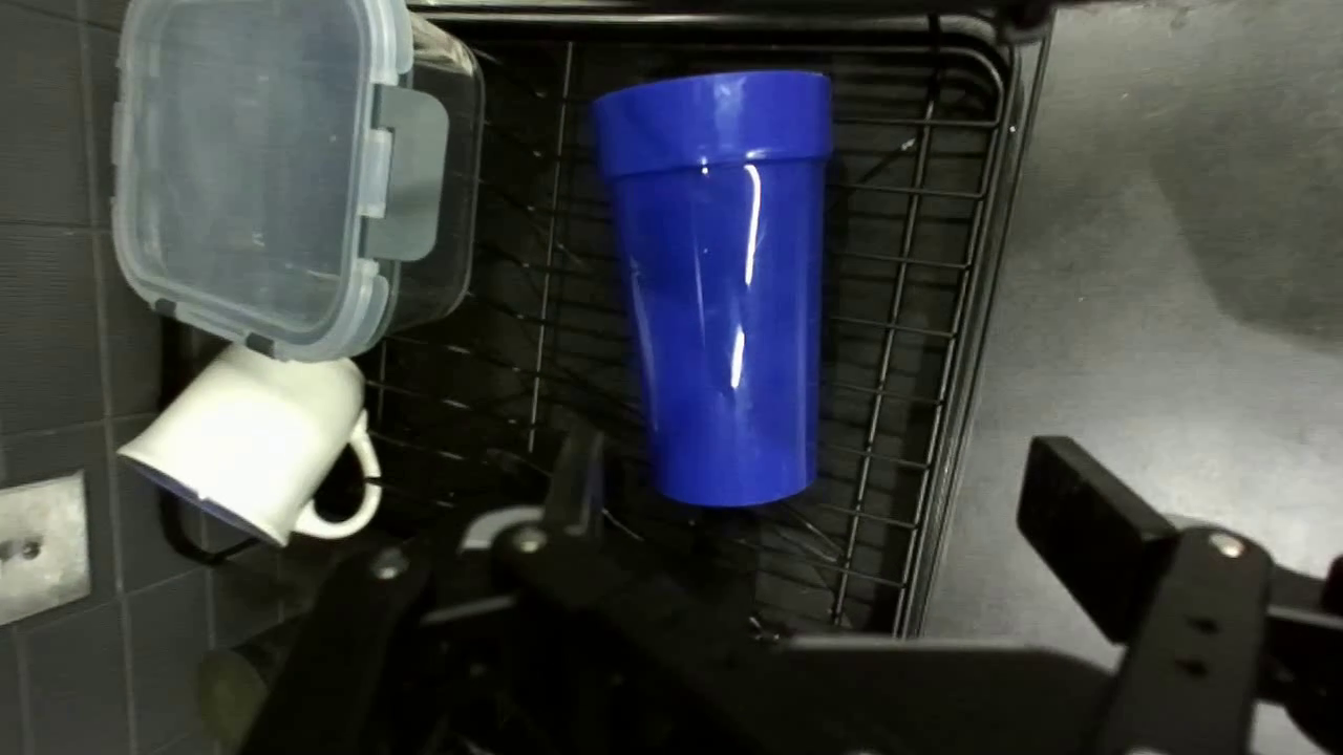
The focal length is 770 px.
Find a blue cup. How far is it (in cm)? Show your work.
Pixel: (723, 294)
Opposite edges: (709, 75), (748, 506)
Apparent size = √((748 − 709)² + (506 − 75)²) = 433 px
Physical size ≈ 15.2 cm
Depth = focal length × physical size / apparent size = 770 × 15.2 / 433 = 27.0 cm
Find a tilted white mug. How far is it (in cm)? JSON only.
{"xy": [263, 430], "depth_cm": 38.3}
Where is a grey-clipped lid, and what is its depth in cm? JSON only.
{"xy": [251, 169], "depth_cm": 31.3}
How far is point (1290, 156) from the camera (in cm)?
29.8
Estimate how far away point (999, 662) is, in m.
0.093
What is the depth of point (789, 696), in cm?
7.5
